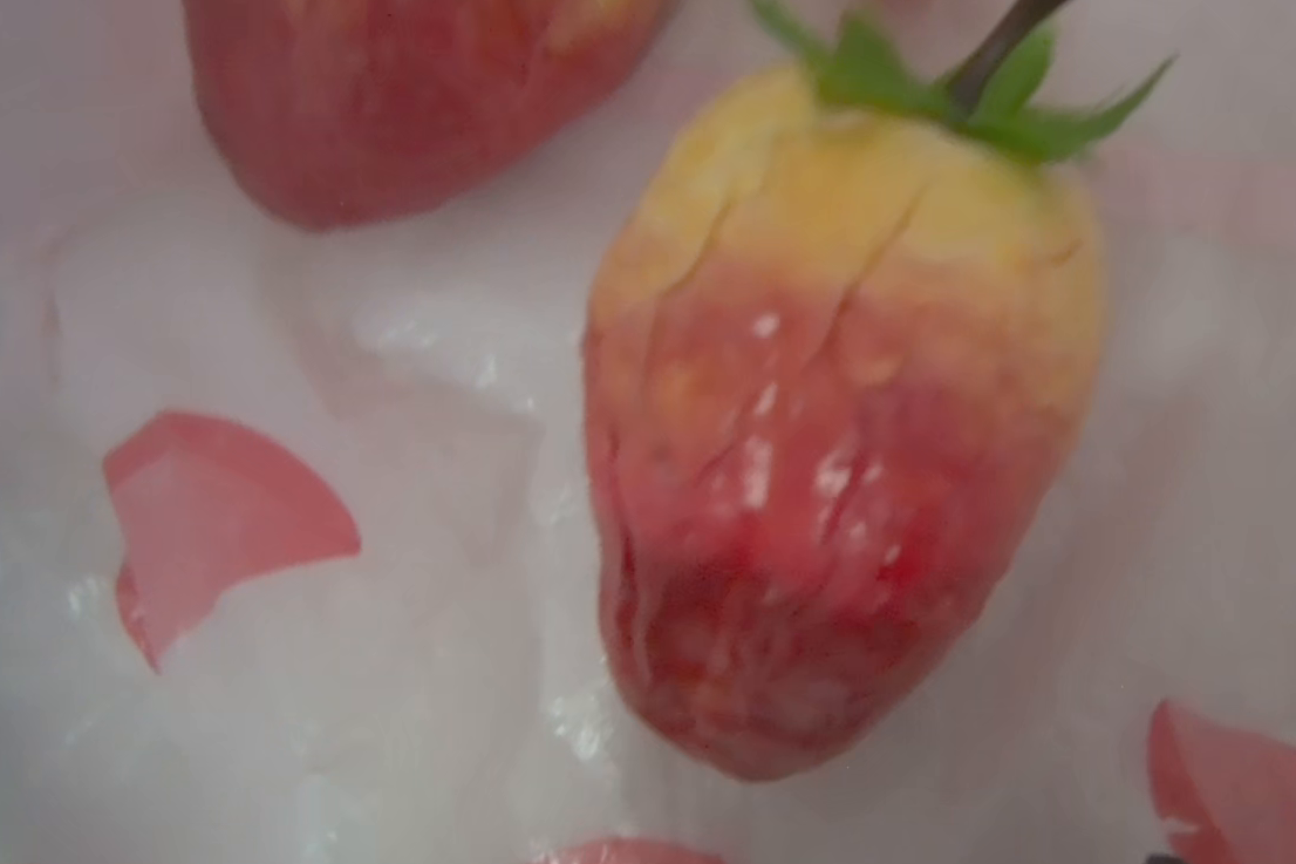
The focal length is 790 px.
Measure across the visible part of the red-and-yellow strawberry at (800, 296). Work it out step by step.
Actual size ≈ 4.6 cm
Opposite edges: (639, 209), (1072, 445)
Apparent size = √((1072 - 639)² + (445 - 209)²) = 493 px
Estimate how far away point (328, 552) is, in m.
0.126
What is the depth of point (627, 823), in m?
0.115
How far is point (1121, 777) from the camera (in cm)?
10.5
